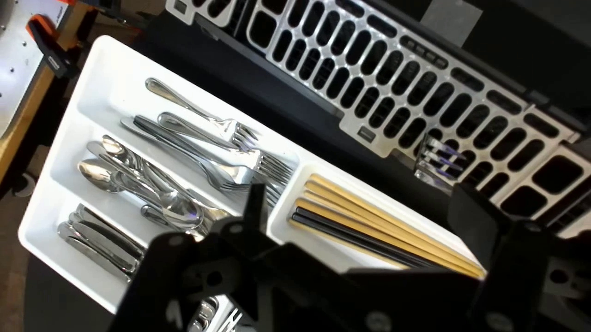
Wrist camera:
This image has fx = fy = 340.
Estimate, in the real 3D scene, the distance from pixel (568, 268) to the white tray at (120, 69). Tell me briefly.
A straight line from pixel (568, 268) to the white tray at (120, 69) would be 45.3 cm long.
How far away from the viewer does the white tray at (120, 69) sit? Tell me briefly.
Seen from the camera, the white tray at (120, 69) lies at a depth of 41.1 cm.
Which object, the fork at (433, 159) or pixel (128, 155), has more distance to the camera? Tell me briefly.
Looking at the fork at (433, 159) and pixel (128, 155), the one further back is pixel (128, 155).
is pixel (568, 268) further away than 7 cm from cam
Yes
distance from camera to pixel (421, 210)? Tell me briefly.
The distance between the lens and pixel (421, 210) is 35.9 cm.
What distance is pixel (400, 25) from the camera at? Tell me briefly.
From where the picture was taken, pixel (400, 25) is about 20.6 cm away.
